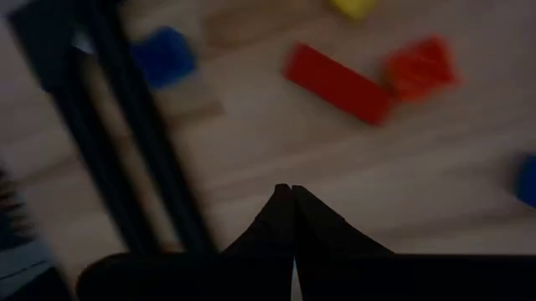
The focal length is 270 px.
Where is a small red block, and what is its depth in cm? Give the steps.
Pixel: (313, 70)
Endpoints: (290, 58), (387, 113)
Size in pixels = sqrt((387 - 290)^2 + (113 - 58)^2) = 112 px
True size ≈ 7.4 cm
Depth = focal length * true size / size in pixels = 270 * 7.4 / 112 = 17.8 cm
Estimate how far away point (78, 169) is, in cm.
25.4
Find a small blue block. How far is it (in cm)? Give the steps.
Pixel: (162, 54)
Endpoints: (151, 35), (177, 80)
Size in pixels = sqrt((177 - 151)^2 + (80 - 35)^2) = 52 px
True size ≈ 3.6 cm
Depth = focal length * true size / size in pixels = 270 * 3.6 / 52 = 18.7 cm
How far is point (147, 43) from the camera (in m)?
0.190
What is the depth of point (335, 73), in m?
0.179
